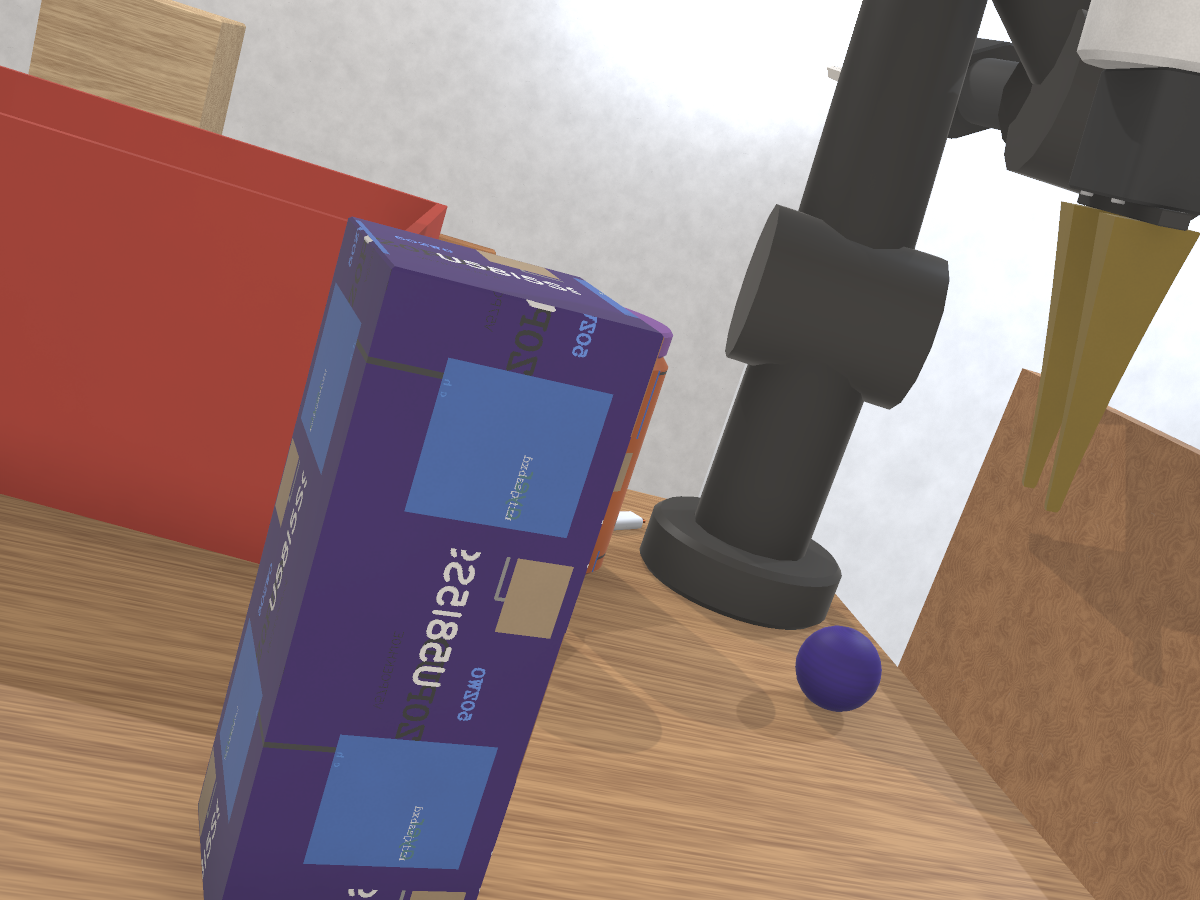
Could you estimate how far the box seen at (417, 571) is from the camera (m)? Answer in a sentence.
Measured from the camera, the box seen at (417, 571) is 0.31m away.
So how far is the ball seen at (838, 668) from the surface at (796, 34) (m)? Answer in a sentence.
Taking depth into account, the ball seen at (838, 668) and the surface at (796, 34) are 3.49m apart.
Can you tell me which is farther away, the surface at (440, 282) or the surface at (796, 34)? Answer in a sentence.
Out of the surface at (440, 282) and the surface at (796, 34), the one further from the camera is the surface at (796, 34).
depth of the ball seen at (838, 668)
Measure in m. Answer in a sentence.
The estimated depth of the ball seen at (838, 668) from the camera is 0.59m.
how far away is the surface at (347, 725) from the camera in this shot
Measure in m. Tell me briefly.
The surface at (347, 725) is at a depth of 0.32m.
